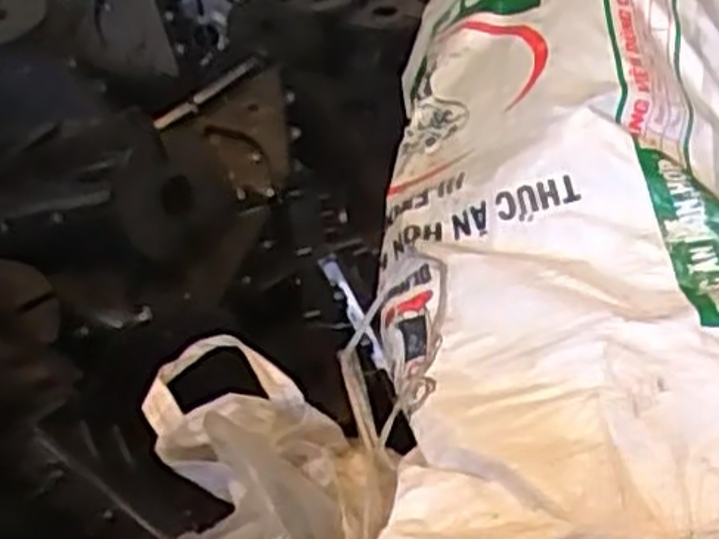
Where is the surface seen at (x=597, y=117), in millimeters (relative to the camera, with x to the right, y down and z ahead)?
(221, -142, 901)

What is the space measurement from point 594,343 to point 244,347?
0.962 feet

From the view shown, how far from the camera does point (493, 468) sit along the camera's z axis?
2.415 feet

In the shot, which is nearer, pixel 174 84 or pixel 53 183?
pixel 53 183

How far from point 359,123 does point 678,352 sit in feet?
2.307

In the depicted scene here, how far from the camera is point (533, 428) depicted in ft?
2.438

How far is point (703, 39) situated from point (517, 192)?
0.317 metres

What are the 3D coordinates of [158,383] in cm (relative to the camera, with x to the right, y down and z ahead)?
(-15.7, 9.3, 86.4)

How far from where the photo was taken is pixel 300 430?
84.7 centimetres

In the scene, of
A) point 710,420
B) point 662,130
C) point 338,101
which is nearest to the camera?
point 710,420

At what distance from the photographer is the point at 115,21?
1523 millimetres

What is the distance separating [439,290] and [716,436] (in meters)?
0.274

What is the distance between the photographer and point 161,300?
961 millimetres

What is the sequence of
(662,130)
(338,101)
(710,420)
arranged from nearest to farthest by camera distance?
(710,420) → (662,130) → (338,101)

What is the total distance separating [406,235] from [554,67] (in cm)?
22.3

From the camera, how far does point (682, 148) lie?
3.059 ft

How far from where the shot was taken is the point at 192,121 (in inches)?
47.83

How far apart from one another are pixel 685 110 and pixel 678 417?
0.359 meters

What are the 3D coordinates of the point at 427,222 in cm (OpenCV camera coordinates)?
(6.7, -4.5, 95.2)

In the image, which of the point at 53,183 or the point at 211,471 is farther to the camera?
the point at 53,183

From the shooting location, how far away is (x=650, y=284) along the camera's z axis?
2.691 feet

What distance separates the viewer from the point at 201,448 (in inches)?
33.48
